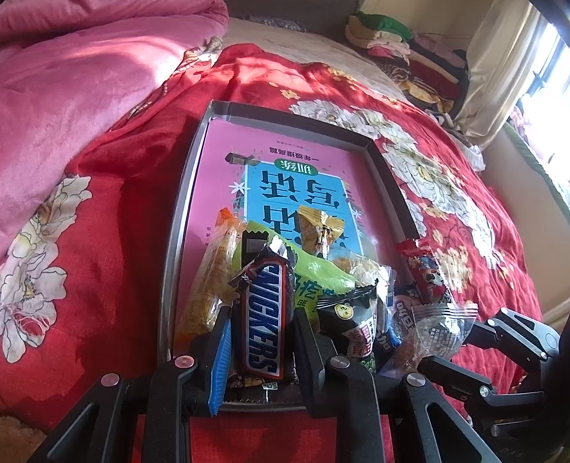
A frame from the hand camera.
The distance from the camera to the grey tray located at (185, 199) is 19 centimeters.
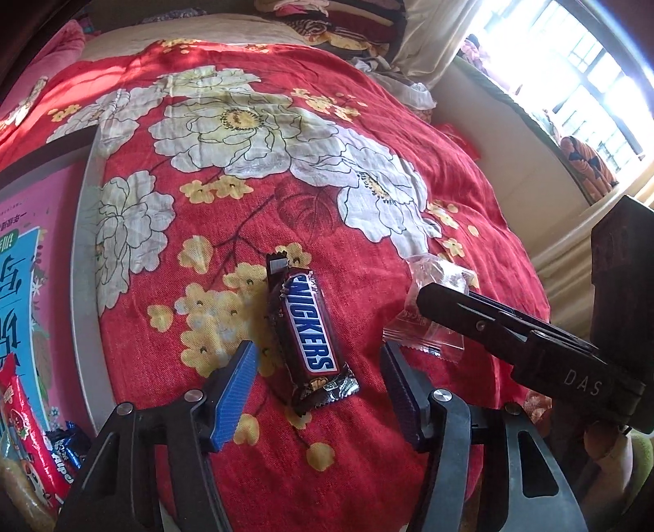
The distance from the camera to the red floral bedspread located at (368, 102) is 31 centimeters.
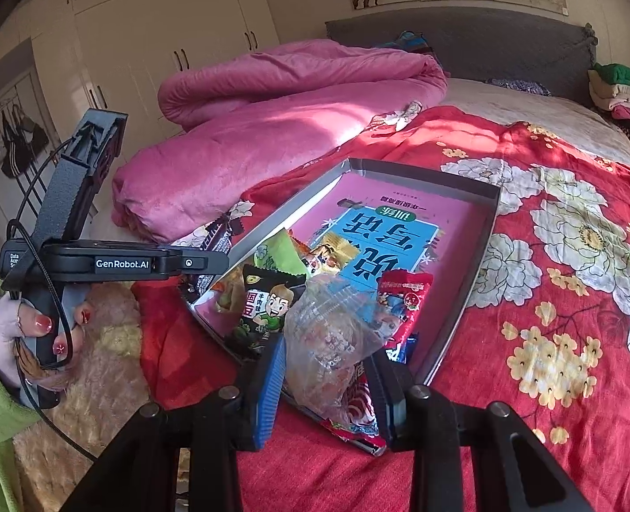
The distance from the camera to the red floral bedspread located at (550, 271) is 19 centimeters.
